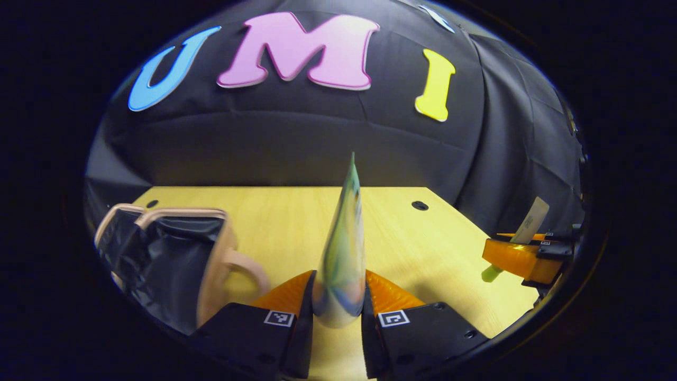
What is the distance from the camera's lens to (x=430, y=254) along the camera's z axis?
11.26 inches

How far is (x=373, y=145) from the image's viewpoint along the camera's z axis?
44.3 centimetres

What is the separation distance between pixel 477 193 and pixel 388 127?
0.53 meters

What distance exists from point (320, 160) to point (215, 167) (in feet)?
1.01

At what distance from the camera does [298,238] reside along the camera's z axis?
0.32m

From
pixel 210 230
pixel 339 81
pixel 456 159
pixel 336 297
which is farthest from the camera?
pixel 456 159

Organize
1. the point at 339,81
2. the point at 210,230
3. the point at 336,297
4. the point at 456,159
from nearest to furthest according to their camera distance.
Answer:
the point at 336,297
the point at 210,230
the point at 339,81
the point at 456,159

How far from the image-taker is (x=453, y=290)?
19.4cm

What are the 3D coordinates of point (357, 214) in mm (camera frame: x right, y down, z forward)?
(11, 13, 90)

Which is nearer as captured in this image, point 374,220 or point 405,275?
point 405,275

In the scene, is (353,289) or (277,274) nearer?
(353,289)

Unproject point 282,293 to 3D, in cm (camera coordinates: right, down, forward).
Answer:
(-3.7, 7.4, 8.9)

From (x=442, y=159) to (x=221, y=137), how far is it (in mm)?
699

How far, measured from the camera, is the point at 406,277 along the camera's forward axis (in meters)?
0.24

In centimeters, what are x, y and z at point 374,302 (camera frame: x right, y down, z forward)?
(2.2, 7.5, 8.1)

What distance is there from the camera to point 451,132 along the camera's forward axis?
1.505 feet

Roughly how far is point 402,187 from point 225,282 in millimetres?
579

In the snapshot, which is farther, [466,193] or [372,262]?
[466,193]

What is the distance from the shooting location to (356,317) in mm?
75

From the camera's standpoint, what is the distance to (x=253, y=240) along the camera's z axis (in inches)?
11.41

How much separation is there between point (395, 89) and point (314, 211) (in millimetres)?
417

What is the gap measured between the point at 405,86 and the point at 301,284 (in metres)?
0.51

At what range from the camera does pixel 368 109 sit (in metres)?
0.38
